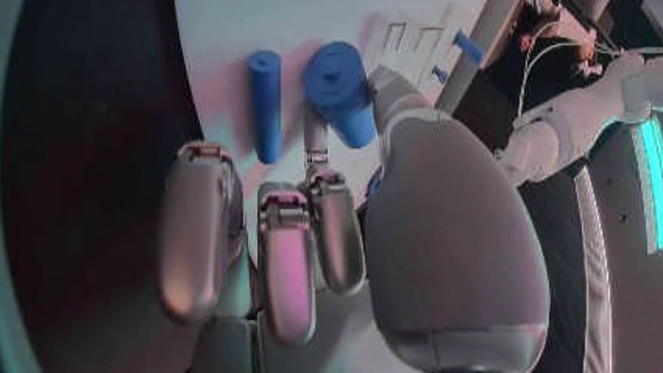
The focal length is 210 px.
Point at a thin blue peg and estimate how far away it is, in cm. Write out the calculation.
Pixel: (264, 105)
Edges: (264, 51), (267, 163)
Apparent span = sqrt((267 - 264)**2 + (163 - 51)**2) = 112 px
True span ~ 4.8 cm
Distance from the camera = focal length * true span / apparent span = 210 * 4.8 / 112 = 9.0 cm
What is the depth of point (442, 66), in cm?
28.6
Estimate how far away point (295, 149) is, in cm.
14.7
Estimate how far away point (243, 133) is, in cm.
10.2
